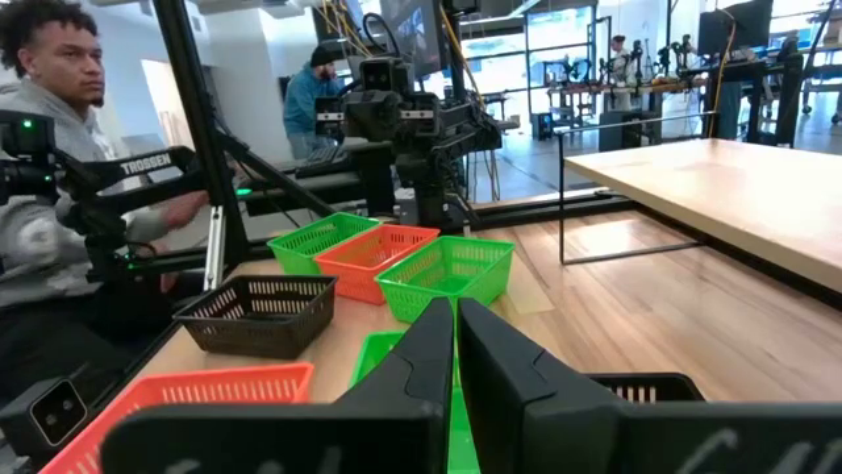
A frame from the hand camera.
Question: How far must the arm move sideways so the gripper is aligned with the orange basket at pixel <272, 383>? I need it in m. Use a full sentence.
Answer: The lateral move that lines the hand up with the orange basket at pixel <272, 383> is 0.126 m left.

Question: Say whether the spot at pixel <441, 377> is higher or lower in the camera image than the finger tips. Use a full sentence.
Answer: In the camera image, the spot at pixel <441, 377> appears lower than the finger tips.

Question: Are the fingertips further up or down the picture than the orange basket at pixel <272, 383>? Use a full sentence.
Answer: The fingertips are further up in the picture.

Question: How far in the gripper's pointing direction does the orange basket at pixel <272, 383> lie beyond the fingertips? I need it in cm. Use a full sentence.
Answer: Looking down the gripper's axis, the fingertips are behind the orange basket at pixel <272, 383> by 17.8 cm.

